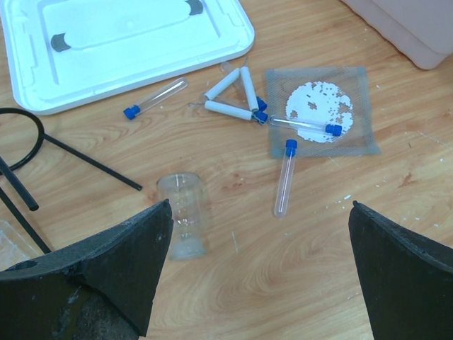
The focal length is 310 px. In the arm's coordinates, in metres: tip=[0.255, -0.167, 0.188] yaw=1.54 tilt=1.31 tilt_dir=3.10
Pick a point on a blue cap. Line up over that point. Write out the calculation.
Blue cap: at (332, 129)
Spot straight below the gripper: (254, 260)
Error right in the picture ≈ 0.087 m
Error up in the picture ≈ 0.146 m
Picture right, in the arm's axes = (cos(yaw), sin(yaw)) = (cos(1.54), sin(1.54)) = (0.031, 1.000)
Picture up, in the arm's axes = (-sin(yaw), cos(yaw)) = (-1.000, 0.031)
Move = error right · picture right + error up · picture up = 0.087 · (0.031, 1.000) + 0.146 · (-1.000, 0.031) = (-0.143, 0.092) m
Goal = tip + move = (0.255, -0.167) + (-0.143, 0.092) = (0.112, -0.075) m
Distance to move = √((-0.143)² + 0.092²) = 0.170 m
Already lined up (within 0.02 m)? 0.170 ≥ 0.02, so no
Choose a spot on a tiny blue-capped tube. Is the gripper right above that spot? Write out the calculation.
Tiny blue-capped tube: at (284, 188)
Spot straight below the gripper: (254, 260)
Error right in the picture ≈ 0.030 m
Error up in the picture ≈ 0.074 m
Picture right, in the arm's axes = (cos(yaw), sin(yaw)) = (cos(1.54), sin(1.54)) = (0.031, 1.000)
Picture up, in the arm's axes = (-sin(yaw), cos(yaw)) = (-1.000, 0.031)
Move = error right · picture right + error up · picture up = 0.030 · (0.031, 1.000) + 0.074 · (-1.000, 0.031) = (-0.073, 0.032) m
Goal = tip + move = (0.255, -0.167) + (-0.073, 0.032) = (0.182, -0.135) m
Distance to move = √((-0.073)² + 0.032²) = 0.080 m
Lined up (within 0.02 m)? 0.080 ≥ 0.02, so no
